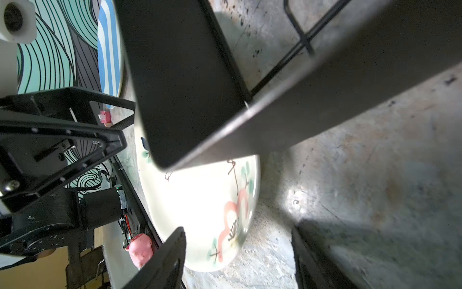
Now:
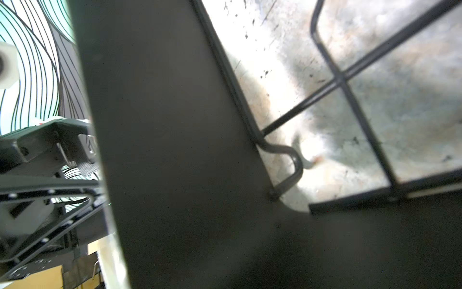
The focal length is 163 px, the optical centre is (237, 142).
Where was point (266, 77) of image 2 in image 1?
[257, 56]
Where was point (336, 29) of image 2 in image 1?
[311, 11]
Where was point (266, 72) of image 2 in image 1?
[257, 52]
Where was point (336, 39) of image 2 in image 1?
[310, 18]
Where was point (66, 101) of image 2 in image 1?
hidden
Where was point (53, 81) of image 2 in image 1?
[70, 79]
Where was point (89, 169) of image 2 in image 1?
hidden
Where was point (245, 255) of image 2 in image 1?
moved
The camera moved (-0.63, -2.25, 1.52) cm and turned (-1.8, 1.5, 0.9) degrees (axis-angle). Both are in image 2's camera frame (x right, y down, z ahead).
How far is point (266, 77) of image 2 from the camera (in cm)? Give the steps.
Match in image 1: (257, 56)
Lens distortion: small, but non-square pixels can throw off triangulation
Depth by eye ~ 8.9 cm
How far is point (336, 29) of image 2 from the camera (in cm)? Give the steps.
Match in image 1: (311, 11)
Lens distortion: small, but non-square pixels can throw off triangulation
Depth by eye ~ 6.5 cm
